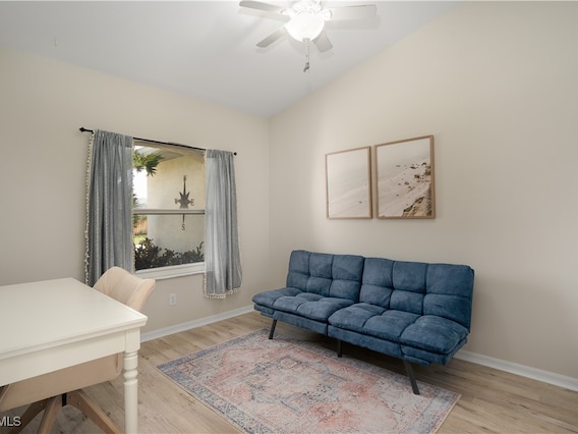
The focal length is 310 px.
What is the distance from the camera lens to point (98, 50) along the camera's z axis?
2.59 m

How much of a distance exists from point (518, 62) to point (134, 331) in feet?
10.9

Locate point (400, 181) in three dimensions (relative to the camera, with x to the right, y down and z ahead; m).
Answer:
(1.10, -0.35, 3.16)

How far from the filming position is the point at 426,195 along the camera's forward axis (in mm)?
3006

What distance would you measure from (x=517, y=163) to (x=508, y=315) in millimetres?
1239

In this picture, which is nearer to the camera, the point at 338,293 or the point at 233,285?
the point at 338,293

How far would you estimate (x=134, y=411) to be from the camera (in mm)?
1486

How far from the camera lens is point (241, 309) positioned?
13.4 feet

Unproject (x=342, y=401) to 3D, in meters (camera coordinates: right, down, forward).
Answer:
(0.36, 1.26, 2.15)

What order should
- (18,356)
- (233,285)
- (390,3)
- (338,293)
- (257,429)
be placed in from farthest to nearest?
(233,285), (338,293), (390,3), (257,429), (18,356)

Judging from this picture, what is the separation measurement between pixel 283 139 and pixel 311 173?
28.3 inches

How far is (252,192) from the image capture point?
4241mm

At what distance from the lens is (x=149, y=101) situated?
3201 millimetres

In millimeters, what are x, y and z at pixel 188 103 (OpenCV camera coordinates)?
(-1152, -1299, 3534)

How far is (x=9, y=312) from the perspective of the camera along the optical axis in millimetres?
1509

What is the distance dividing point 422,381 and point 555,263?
4.38 feet

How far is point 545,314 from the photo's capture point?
8.15 feet

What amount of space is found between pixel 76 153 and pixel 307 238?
2622mm

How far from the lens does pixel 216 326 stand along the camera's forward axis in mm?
3584

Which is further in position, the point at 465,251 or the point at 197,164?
the point at 197,164

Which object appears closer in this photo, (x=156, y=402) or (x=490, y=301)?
(x=156, y=402)

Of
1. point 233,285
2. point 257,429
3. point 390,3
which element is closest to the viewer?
point 257,429

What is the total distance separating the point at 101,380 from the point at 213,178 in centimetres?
245
